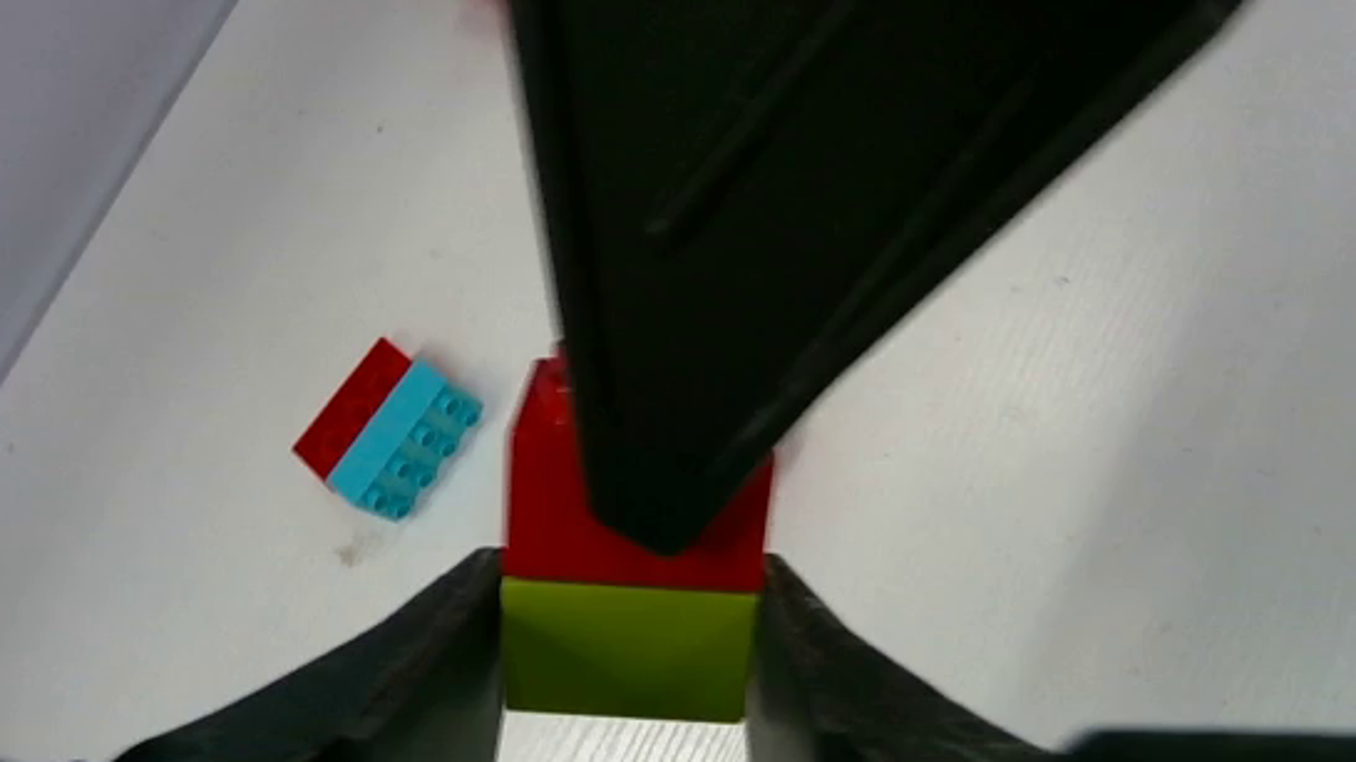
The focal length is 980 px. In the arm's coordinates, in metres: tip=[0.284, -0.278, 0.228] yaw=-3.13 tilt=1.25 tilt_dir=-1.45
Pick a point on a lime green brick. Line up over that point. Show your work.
Lime green brick: at (584, 646)
Going straight down, the gripper lands at: (619, 572)
Error right in the image ≈ 0.003 m
Error up in the image ≈ -0.015 m
Image right, in the arm's axes = (cos(yaw), sin(yaw)) = (cos(-3.13), sin(-3.13)) = (-1.000, -0.012)
Image up, in the arm's axes = (-sin(yaw), cos(yaw)) = (0.012, -1.000)
Move = error right · image right + error up · image up = 0.003 · (-1.000, -0.012) + (-0.015) · (0.012, -1.000) = (-0.003, 0.015) m
New position = tip + move = (0.284, -0.278) + (-0.003, 0.015) = (0.281, -0.263) m
Distance to move = √((-0.003)² + 0.015²) = 0.015 m
Lined up before moving (within 0.02 m)? 0.015 < 0.02, so yes
